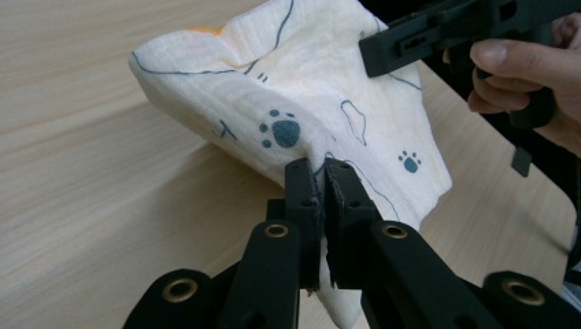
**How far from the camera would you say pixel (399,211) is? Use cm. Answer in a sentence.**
The estimated depth of pixel (399,211) from the camera is 15.7 cm.

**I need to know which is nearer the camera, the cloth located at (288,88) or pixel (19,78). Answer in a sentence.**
Measured from the camera, the closer of the cloth located at (288,88) and pixel (19,78) is the cloth located at (288,88).

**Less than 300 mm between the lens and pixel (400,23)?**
Yes.

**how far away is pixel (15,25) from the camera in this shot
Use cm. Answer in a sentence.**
Seen from the camera, pixel (15,25) lies at a depth of 22.0 cm.

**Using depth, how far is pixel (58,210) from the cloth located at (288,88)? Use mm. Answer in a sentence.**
In the real scene, pixel (58,210) and the cloth located at (288,88) are separated by 150 mm, point to point.

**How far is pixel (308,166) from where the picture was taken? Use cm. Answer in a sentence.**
Measured from the camera, pixel (308,166) is 9.9 cm away.

